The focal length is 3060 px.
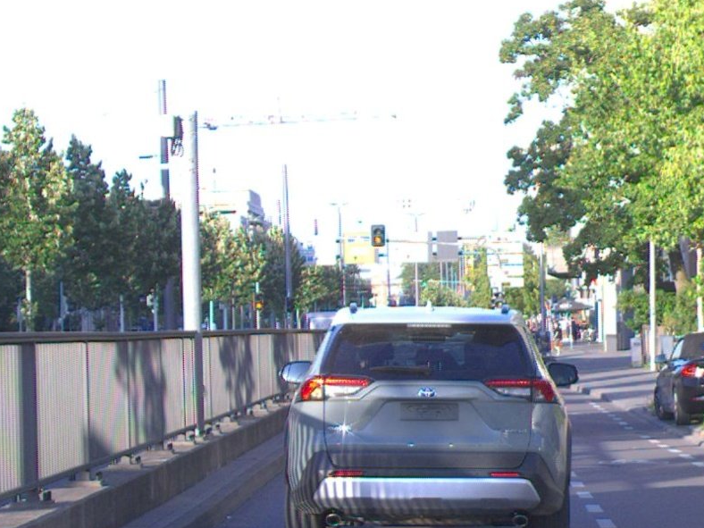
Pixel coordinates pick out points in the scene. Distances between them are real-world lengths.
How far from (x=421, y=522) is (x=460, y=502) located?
337 mm

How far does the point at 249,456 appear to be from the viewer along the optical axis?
95.0ft

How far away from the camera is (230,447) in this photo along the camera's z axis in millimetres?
27139

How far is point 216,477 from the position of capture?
84.2 ft

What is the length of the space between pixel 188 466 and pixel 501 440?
5330 millimetres

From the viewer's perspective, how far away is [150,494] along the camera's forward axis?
68.2ft

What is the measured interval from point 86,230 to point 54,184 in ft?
4.09

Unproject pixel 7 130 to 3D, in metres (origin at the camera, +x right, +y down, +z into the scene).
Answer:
(-6.58, -2.52, 59.07)

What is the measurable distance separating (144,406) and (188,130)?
22.3 feet

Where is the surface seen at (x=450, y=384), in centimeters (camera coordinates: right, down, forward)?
(60, 73, 1871)

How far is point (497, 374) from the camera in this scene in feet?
61.6

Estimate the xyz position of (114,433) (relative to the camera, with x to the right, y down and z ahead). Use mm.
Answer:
(-1572, 1121, 20376)

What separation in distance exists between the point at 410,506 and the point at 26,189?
4161 cm

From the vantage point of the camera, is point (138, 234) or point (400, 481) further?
point (138, 234)

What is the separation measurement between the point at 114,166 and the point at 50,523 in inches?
2485

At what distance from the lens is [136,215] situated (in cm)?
7907

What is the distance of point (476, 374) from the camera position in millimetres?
18740

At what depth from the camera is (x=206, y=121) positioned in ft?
94.6

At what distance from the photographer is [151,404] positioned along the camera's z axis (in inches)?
889
